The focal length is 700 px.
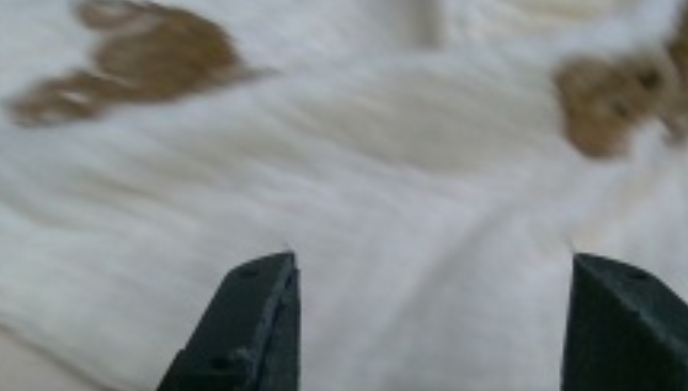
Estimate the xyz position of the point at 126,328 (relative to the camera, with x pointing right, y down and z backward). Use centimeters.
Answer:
(-4.8, 3.0, -15.5)

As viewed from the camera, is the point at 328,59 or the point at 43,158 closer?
the point at 43,158

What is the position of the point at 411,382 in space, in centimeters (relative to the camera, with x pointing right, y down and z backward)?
(1.5, 4.2, -15.1)

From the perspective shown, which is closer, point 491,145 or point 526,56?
point 491,145

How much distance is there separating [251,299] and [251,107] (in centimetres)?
11.8

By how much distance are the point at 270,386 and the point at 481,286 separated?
99 mm

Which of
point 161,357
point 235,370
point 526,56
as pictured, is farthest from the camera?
point 526,56

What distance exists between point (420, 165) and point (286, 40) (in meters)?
0.062

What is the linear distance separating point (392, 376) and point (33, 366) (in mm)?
77

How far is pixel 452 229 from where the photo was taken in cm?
17.9

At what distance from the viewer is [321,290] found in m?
0.164

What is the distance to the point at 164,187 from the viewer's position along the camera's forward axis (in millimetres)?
180

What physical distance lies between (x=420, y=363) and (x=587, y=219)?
0.213 feet

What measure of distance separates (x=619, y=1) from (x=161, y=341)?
0.627 feet

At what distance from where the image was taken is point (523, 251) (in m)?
0.176

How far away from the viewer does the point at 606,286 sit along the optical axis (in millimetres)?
88

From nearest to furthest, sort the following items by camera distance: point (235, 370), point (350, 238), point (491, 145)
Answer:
point (235, 370) < point (350, 238) < point (491, 145)

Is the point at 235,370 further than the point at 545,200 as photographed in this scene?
No

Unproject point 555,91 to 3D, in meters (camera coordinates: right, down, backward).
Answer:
(0.065, -0.032, -0.214)

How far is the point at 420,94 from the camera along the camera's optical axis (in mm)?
209

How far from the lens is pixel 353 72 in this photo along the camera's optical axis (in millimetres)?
213

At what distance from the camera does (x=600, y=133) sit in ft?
0.672

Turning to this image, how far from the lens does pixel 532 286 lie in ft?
0.555
